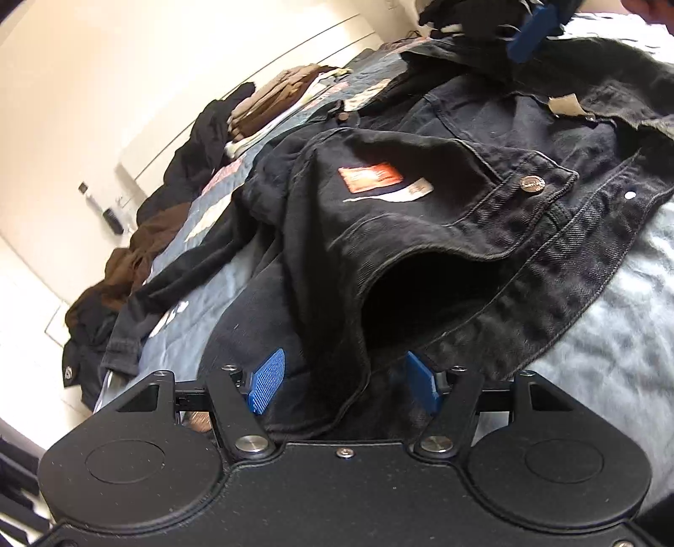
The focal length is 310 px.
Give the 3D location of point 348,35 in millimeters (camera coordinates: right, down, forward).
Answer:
(11, -1463, 1485)

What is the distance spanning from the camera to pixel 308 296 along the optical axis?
22.2 cm

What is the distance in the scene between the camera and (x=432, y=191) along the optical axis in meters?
0.222

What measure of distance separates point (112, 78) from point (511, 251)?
211.6 cm

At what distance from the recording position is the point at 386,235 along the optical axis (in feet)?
0.523

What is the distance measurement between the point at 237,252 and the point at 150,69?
1.718 m

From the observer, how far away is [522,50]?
5.60 inches

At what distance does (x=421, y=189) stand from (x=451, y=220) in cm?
4.4

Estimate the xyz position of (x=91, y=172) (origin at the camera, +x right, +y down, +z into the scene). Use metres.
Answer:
(-1.547, -0.646, 1.375)

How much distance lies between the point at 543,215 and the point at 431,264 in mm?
76

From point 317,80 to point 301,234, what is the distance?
1366 millimetres

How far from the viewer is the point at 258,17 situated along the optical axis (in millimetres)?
1304

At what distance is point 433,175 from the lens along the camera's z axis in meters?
0.224

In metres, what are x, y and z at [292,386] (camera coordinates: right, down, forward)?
(-0.036, 0.072, 0.201)

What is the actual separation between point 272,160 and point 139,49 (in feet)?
5.692

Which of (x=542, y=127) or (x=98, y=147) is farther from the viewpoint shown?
(x=98, y=147)

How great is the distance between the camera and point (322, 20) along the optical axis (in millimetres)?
1410

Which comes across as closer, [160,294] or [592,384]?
[592,384]

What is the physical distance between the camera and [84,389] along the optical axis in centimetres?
73.1

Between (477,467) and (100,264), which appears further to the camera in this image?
(100,264)

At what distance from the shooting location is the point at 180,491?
4.4cm

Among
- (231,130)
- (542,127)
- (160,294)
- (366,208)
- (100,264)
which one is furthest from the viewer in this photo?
(100,264)

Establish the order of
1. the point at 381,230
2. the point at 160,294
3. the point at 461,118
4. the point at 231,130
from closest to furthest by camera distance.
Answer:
the point at 381,230
the point at 461,118
the point at 160,294
the point at 231,130
